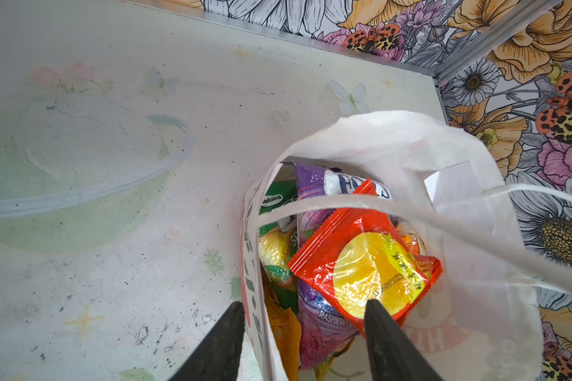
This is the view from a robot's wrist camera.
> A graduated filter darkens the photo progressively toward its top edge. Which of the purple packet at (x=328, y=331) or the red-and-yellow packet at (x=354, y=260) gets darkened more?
the red-and-yellow packet
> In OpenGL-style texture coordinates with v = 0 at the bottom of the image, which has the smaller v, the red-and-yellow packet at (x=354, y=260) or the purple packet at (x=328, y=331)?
the purple packet
